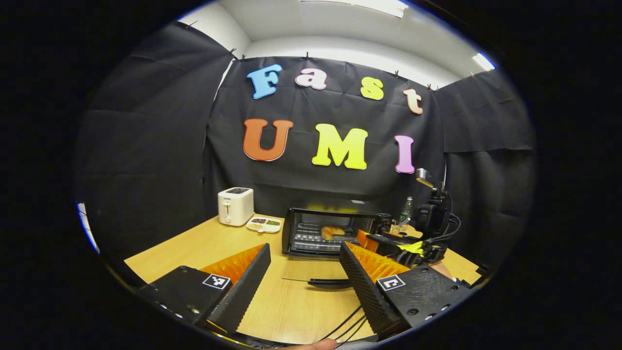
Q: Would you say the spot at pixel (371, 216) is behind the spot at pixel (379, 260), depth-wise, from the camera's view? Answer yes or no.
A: yes
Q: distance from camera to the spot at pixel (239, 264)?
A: 3.8 inches or so.
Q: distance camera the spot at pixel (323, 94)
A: It's 35.6 inches away.
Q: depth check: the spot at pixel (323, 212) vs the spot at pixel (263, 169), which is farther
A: the spot at pixel (263, 169)
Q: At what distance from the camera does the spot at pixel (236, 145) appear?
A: The camera is 34.1 inches from the spot at pixel (236, 145).
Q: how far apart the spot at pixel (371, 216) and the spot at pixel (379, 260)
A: roughly 14.0 inches
